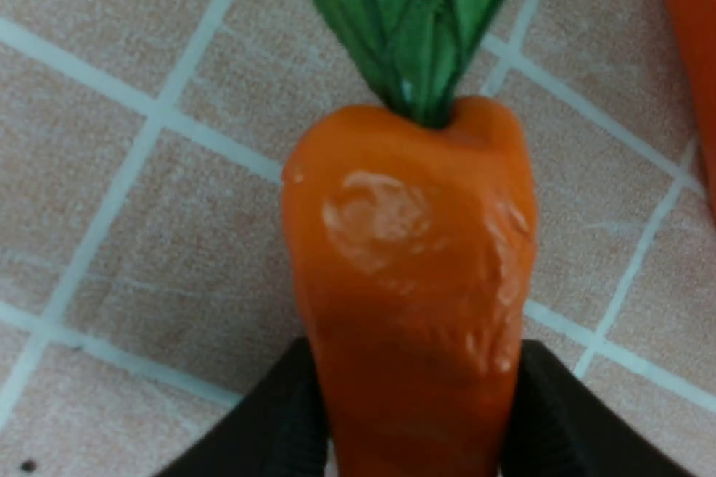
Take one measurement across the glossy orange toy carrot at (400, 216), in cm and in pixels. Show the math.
True size ≈ 3.6 cm
Endpoints: (282, 216), (536, 216)
Size in pixels = 536 - 282 = 254 px
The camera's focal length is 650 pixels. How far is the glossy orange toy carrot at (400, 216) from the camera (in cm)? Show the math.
Depth = focal length × true size / size in pixels = 650 × 3.6 / 254 = 9.2 cm
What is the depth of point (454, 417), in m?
0.097
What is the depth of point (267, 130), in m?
0.115
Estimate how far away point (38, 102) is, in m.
0.103
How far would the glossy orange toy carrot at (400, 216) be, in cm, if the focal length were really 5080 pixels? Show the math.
Depth = focal length × true size / size in pixels = 5080 × 3.6 / 254 = 72.0 cm
